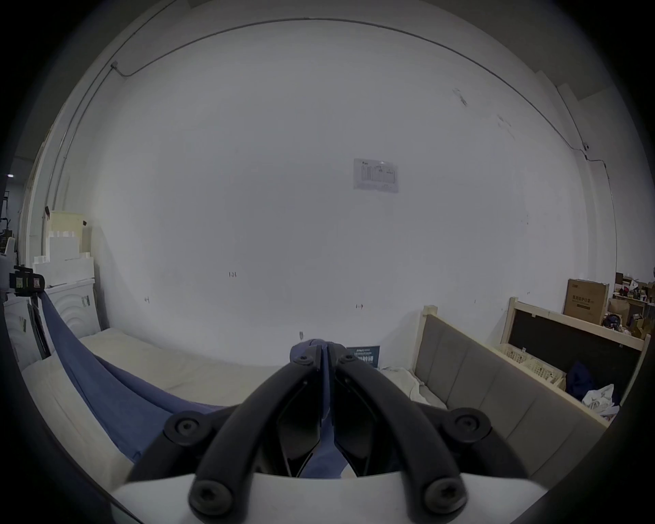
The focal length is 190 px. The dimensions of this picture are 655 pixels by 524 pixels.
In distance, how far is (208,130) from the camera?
0.792 meters

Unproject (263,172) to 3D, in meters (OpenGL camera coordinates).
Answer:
(-0.306, 0.427, -0.829)

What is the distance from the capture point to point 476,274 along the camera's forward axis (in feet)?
2.999

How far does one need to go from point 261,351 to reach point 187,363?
0.412 m

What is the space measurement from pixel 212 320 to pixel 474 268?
1.456 meters

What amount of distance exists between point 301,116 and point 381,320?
1115 millimetres

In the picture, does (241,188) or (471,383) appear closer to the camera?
(471,383)

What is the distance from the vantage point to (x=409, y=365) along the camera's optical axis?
3.012 ft

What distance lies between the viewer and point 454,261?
90.2cm

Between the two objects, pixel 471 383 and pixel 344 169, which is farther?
pixel 344 169

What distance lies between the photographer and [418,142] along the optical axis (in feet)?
2.786

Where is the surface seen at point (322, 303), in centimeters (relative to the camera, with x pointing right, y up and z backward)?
(-2.5, -18.7, -88.1)

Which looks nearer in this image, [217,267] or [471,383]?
[471,383]

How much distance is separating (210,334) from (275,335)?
36.3 centimetres

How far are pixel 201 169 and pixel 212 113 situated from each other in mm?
389

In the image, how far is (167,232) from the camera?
0.816 metres

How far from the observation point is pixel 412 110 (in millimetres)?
832

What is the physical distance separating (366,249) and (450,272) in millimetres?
494

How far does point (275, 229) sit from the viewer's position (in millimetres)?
849

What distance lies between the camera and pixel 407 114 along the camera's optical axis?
0.833 metres

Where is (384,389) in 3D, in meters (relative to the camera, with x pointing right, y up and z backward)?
(0.022, -0.048, -0.062)
